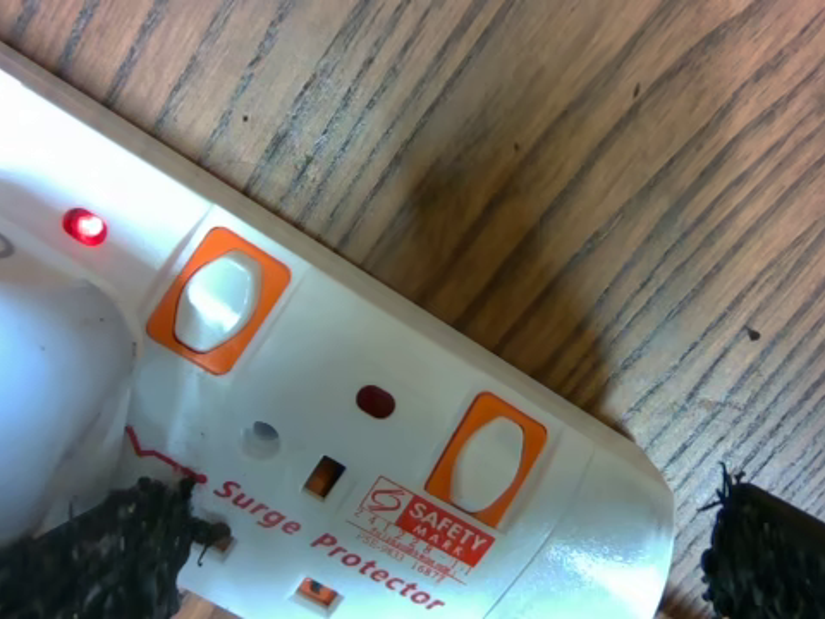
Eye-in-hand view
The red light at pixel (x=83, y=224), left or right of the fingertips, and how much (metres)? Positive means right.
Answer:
-0.060
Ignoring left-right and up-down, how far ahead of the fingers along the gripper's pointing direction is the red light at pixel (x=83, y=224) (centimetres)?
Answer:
1.5
